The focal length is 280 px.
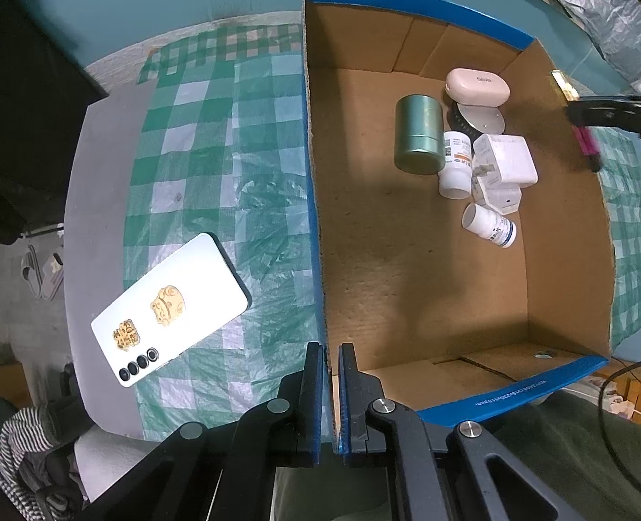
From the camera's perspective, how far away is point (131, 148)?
22.8cm

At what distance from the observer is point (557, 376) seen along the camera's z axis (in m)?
0.126

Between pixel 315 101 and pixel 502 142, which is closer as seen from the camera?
pixel 502 142

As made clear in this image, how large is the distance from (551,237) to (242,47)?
0.377 m

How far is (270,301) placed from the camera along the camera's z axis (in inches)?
8.83

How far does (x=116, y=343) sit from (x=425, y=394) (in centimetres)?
26.5

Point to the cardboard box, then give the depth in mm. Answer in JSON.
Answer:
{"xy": [421, 267], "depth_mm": 232}

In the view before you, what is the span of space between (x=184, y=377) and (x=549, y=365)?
30.8cm

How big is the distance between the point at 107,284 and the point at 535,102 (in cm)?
45.1

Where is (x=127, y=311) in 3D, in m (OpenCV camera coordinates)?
(-0.176, 0.043, 0.210)

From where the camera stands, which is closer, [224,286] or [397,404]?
[397,404]

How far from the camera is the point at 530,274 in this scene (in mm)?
231

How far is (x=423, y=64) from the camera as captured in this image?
23.1 centimetres

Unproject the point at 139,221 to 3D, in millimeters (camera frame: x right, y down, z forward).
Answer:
(-168, -39, 223)

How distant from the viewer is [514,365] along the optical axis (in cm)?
17.7

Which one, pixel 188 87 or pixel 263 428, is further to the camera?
pixel 188 87

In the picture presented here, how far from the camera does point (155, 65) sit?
0.236 m

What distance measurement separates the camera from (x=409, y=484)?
0.045 m
